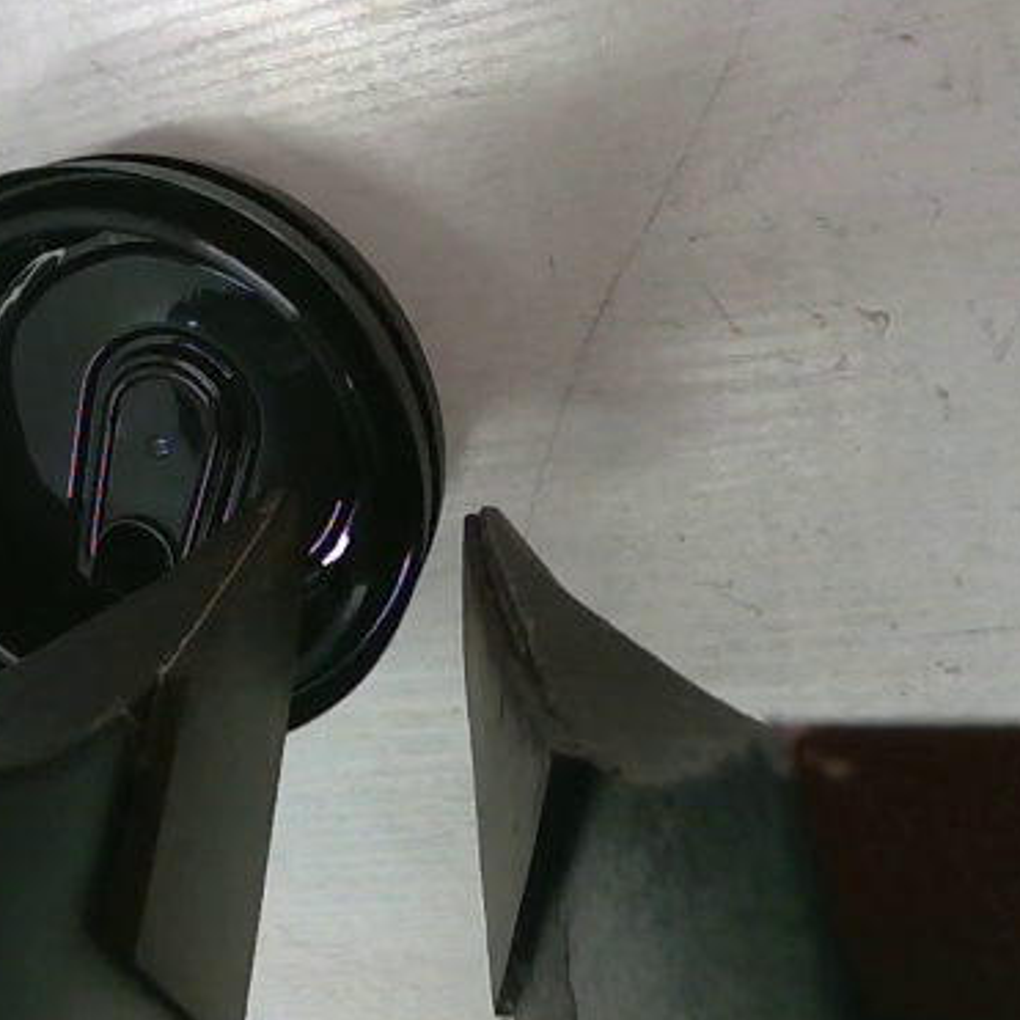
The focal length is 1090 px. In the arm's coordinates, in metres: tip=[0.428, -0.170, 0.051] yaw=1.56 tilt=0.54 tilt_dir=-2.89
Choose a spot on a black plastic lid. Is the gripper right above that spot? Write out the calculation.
Black plastic lid: at (100, 353)
Going straight down, the gripper lands at: (390, 496)
Offset right in the image ≈ -0.047 m
Offset up in the image ≈ 0.015 m
Image right, in the arm's axes = (cos(yaw), sin(yaw)) = (cos(1.56), sin(1.56)) = (0.011, 1.000)
Image up, in the arm's axes = (-sin(yaw), cos(yaw)) = (-1.000, 0.011)
Move = offset right × image right + offset up × image up = -0.047 × (0.011, 1.000) + 0.015 × (-1.000, 0.011) = (-0.016, -0.047) m
Goal = tip + move = (0.428, -0.170) + (-0.016, -0.047) = (0.412, -0.217) m
Distance to move = √((-0.016)² + (-0.047)²) = 0.050 m
Lined up (within 0.02 m)? 0.050 ≥ 0.02, so no
